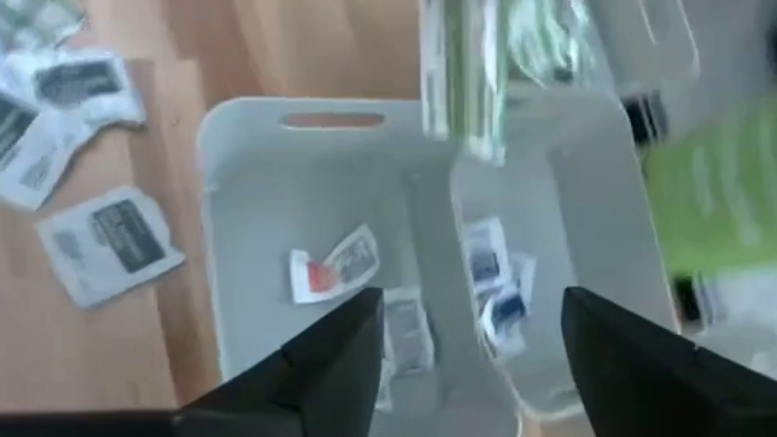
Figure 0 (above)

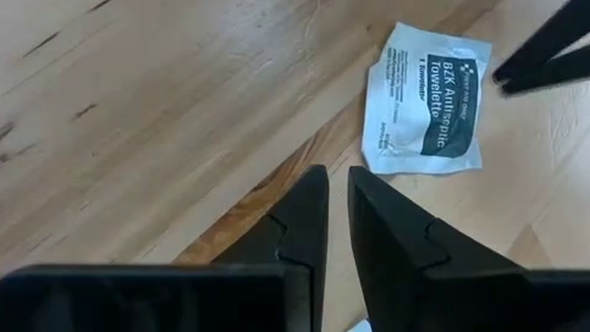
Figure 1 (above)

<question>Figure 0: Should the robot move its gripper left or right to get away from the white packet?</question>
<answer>right</answer>
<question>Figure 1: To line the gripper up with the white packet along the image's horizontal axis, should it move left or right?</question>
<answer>right</answer>
